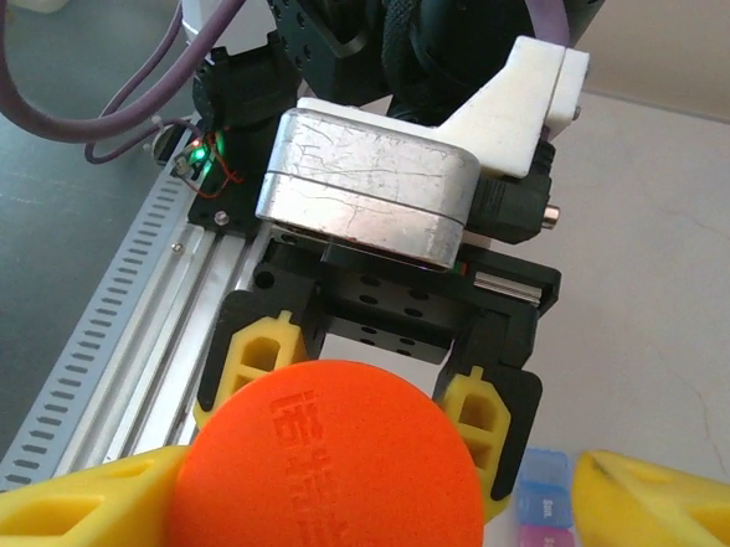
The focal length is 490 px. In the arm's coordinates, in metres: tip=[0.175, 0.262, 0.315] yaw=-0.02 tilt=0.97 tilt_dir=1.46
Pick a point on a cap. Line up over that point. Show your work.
Cap: pixel (327, 490)
Going straight down, the gripper lands at: (389, 471)
Offset right in the picture ≈ -0.012 m
Offset up in the picture ≈ -0.006 m
Picture right, in the arm's axes = (cos(yaw), sin(yaw)) = (cos(-0.02), sin(-0.02)) = (1.000, -0.020)
Picture up, in the arm's axes = (-sin(yaw), cos(yaw)) = (0.020, 1.000)
Move = offset right × picture right + offset up × picture up = -0.012 × (1.000, -0.020) + (-0.006) × (0.020, 1.000) = (-0.012, -0.006) m
Goal = tip + move = (0.175, 0.262) + (-0.012, -0.006) = (0.163, 0.256) m
Length of the move = √((-0.012)² + (-0.006)²) = 0.013 m
Lined up before the move (within 0.02 m)? 0.013 < 0.02, so yes
